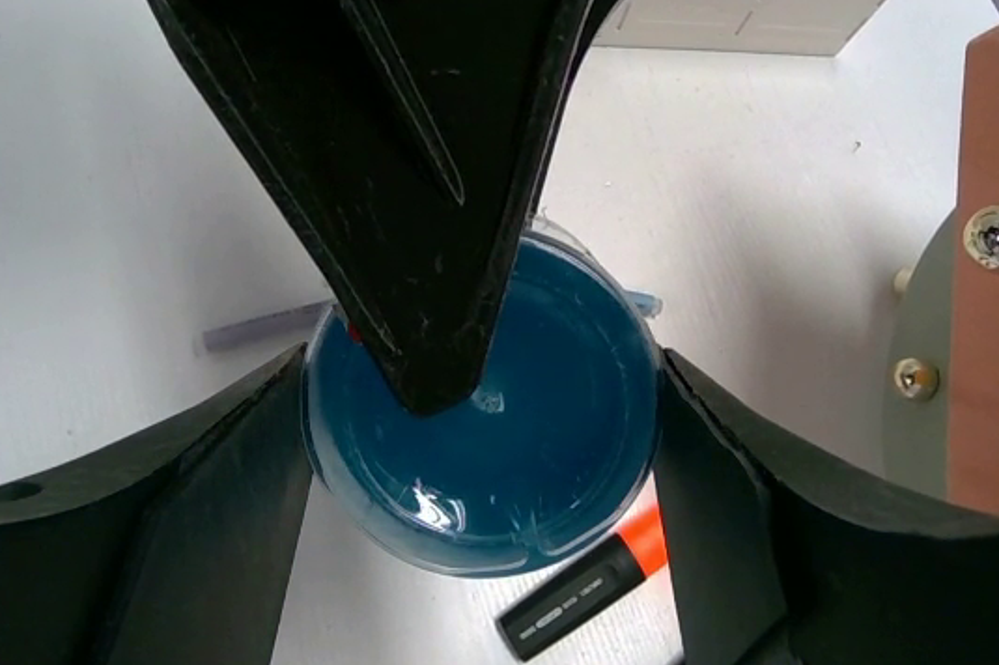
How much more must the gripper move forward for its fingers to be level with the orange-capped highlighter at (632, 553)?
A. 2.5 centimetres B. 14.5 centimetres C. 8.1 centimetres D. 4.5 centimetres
D

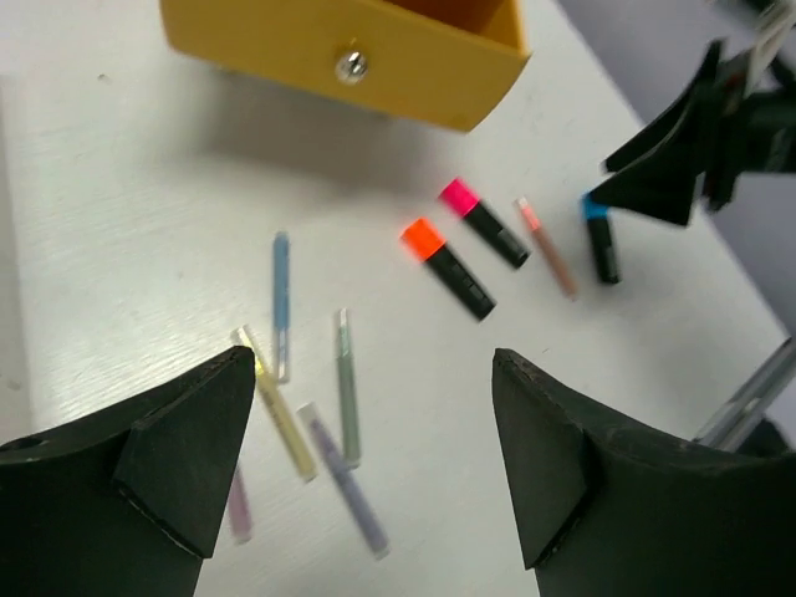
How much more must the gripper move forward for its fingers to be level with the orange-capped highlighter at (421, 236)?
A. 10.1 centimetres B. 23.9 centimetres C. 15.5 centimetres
B

